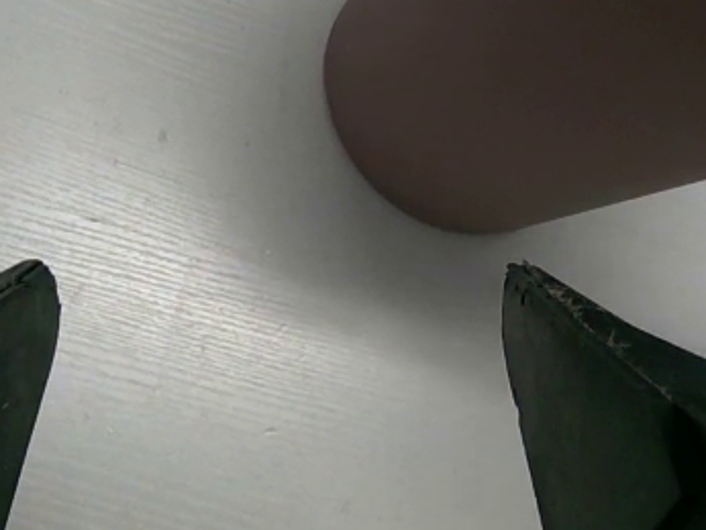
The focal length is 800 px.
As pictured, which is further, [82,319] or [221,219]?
[221,219]

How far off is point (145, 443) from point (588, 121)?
0.223 metres

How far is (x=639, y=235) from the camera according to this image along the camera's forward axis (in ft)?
1.522

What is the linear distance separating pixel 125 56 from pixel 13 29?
0.052 metres

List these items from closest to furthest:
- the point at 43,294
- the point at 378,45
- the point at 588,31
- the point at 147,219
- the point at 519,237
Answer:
the point at 43,294 < the point at 588,31 < the point at 378,45 < the point at 147,219 < the point at 519,237

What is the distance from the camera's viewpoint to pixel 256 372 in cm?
36.8

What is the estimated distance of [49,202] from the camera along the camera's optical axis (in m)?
0.347

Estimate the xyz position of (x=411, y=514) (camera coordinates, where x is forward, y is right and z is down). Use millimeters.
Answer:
(385, 26, 115)

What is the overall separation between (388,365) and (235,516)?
0.323ft

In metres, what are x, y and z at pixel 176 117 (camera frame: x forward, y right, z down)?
(0.374, -0.084, -0.071)

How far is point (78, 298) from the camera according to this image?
1.131 feet

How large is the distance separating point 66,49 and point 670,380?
336mm

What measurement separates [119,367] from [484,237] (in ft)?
0.641

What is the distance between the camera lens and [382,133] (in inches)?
14.07

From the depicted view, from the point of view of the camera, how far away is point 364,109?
36.3 centimetres

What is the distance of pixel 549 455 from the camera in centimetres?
12.7

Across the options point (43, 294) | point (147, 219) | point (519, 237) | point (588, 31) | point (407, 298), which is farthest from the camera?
point (519, 237)

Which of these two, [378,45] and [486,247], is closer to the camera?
[378,45]

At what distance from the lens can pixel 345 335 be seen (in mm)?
387

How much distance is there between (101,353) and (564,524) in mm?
263

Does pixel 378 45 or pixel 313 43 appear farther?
pixel 313 43

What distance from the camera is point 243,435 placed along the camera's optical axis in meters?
0.362

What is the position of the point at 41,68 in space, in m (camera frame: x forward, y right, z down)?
(0.355, -0.144, -0.091)
